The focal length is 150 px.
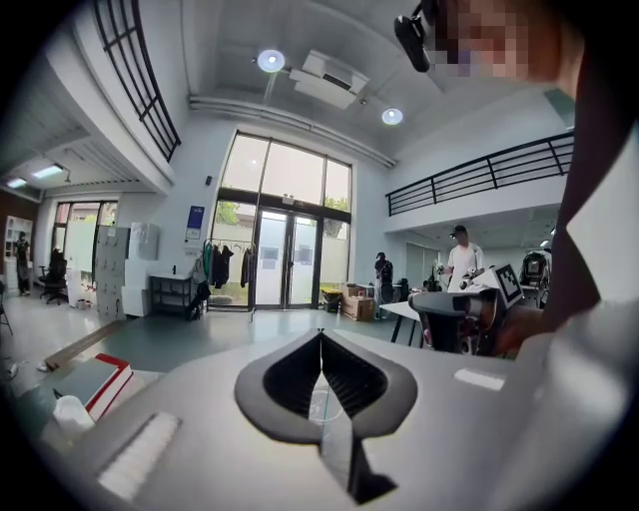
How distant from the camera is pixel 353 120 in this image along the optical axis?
3762 mm

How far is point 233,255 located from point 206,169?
199.0 centimetres

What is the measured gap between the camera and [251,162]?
3.17 metres

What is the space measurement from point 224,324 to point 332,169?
479.2 centimetres

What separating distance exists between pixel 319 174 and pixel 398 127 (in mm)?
3240

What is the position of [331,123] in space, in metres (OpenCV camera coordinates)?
(0.375, -4.000, 3.722)

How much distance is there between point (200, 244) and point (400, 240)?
5645 mm

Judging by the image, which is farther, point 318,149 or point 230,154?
point 318,149

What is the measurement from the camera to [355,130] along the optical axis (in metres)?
4.09

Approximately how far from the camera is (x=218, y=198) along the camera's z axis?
2.84m

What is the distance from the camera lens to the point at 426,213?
10.675 ft

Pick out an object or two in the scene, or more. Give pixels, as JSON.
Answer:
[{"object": "cup", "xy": [324, 402]}]

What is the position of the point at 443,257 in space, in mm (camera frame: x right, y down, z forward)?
(5658, 162, 5742)

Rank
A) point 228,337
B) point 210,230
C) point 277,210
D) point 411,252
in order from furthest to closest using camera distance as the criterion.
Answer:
1. point 411,252
2. point 277,210
3. point 210,230
4. point 228,337

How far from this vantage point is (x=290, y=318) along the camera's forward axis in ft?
9.72

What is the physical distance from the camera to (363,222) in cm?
416.8

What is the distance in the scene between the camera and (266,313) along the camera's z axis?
309.4 centimetres

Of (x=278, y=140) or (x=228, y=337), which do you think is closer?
(x=228, y=337)
